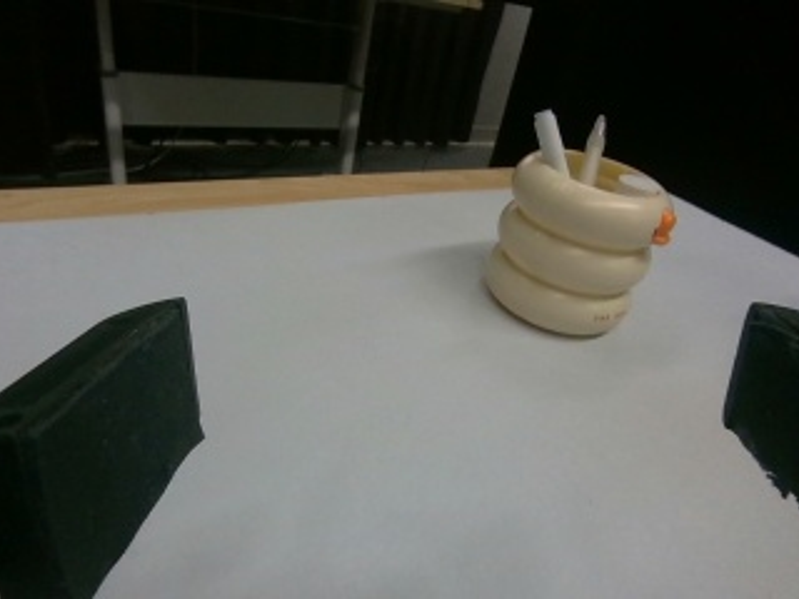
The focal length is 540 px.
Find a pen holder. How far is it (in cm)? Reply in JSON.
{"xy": [580, 230], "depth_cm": 31.5}
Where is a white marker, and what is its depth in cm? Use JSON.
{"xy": [548, 131], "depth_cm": 32.4}
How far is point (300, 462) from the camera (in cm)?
23.1
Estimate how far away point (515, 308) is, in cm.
35.7
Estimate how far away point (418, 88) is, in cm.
253.5
